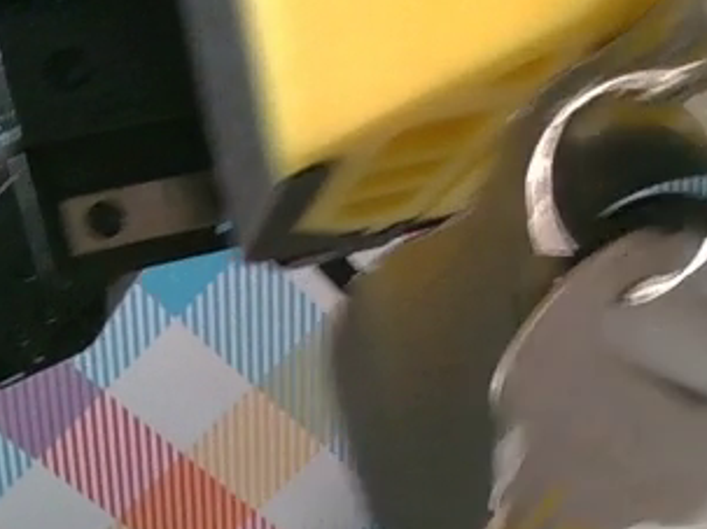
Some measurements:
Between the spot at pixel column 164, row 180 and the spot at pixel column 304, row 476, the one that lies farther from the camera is the spot at pixel column 304, row 476.
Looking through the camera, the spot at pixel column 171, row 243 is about 14.8 cm away.
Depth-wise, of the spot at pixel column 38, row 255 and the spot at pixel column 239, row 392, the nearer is the spot at pixel column 38, row 255.
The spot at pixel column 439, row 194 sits 11.5 cm from the camera.
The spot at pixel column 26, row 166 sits 13.7 cm from the camera.
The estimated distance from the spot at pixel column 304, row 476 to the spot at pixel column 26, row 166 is 69.0 cm.
